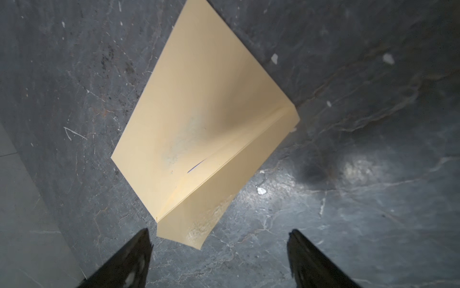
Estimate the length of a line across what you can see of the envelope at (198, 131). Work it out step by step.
True size: about 13.6 cm
Opposite edges: (144, 89), (253, 174)
Size in the image = sqrt((253 - 144)^2 + (174 - 89)^2) = 138 px
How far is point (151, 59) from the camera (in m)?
0.156
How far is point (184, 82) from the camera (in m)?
0.146
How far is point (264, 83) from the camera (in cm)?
11.6
